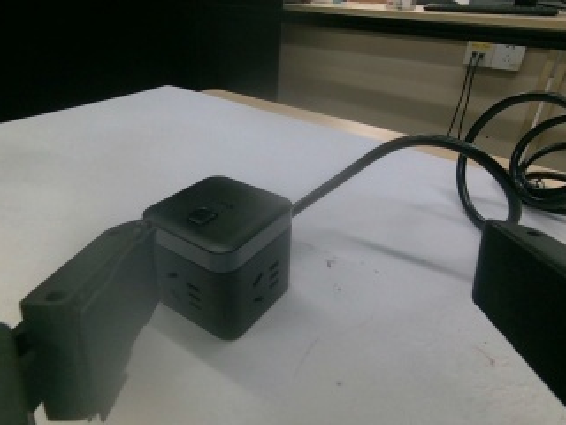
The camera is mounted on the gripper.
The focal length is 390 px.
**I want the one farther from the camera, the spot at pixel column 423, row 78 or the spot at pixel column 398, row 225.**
The spot at pixel column 423, row 78.

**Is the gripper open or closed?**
The gripper is open.

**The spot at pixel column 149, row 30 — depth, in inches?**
37.4 in from the camera.

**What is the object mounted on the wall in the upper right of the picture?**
It is an electrical wall outlet.

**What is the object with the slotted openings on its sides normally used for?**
Supplying electricity to plugged-in devices

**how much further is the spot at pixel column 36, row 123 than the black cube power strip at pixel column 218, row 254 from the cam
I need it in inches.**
Depth difference is 12.2 in.

